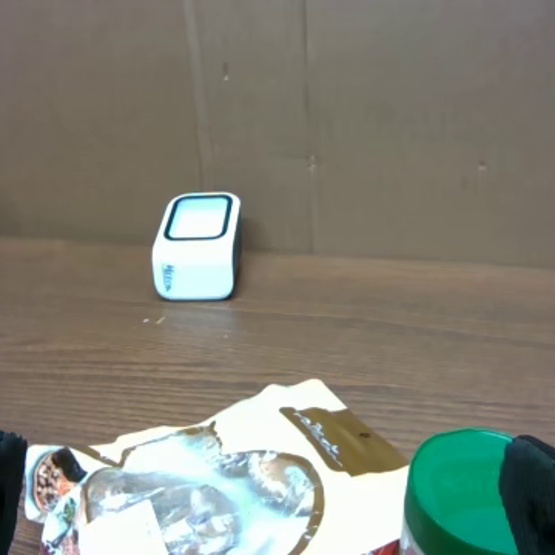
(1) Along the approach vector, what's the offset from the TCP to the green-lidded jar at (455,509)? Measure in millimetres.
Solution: Approx. 71 millimetres.
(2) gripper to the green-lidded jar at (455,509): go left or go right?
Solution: Right.
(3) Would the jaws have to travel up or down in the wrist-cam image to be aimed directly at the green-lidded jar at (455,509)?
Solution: Down.
